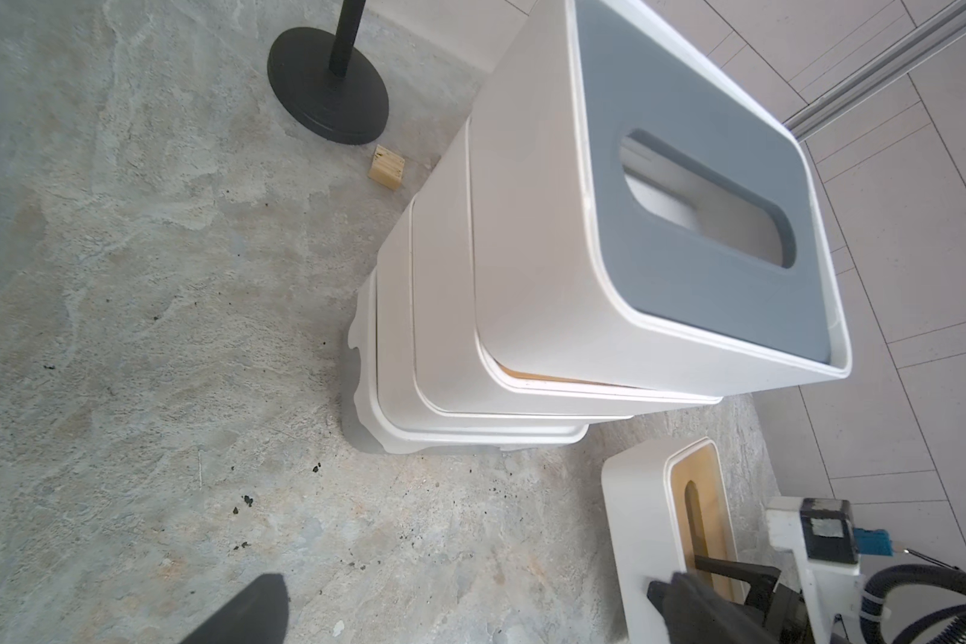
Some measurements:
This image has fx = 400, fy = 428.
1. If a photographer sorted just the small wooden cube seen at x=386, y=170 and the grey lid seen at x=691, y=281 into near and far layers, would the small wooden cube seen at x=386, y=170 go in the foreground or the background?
the background
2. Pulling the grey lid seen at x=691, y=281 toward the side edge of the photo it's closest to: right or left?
right
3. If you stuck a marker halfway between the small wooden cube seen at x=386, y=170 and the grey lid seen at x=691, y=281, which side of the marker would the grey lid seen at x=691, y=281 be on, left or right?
right
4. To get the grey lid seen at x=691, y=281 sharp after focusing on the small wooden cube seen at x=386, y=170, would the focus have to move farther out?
no
